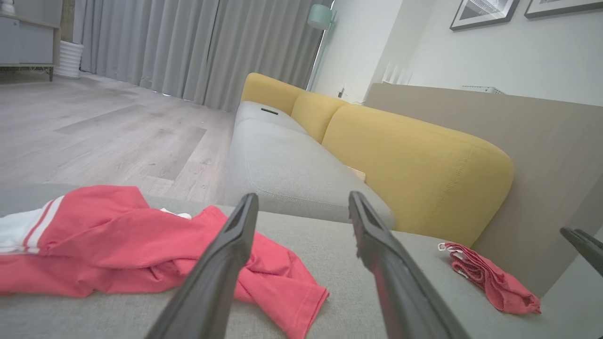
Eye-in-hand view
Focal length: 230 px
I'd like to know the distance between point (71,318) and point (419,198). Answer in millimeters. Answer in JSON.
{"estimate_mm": 878}

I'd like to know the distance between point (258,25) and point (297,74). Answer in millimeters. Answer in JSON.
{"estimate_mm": 836}

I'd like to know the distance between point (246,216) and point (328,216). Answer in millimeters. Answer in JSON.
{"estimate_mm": 644}

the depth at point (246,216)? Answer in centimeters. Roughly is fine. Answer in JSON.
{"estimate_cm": 9}

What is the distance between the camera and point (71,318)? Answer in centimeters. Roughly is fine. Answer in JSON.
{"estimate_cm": 19}

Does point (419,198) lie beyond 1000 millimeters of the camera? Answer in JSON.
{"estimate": false}

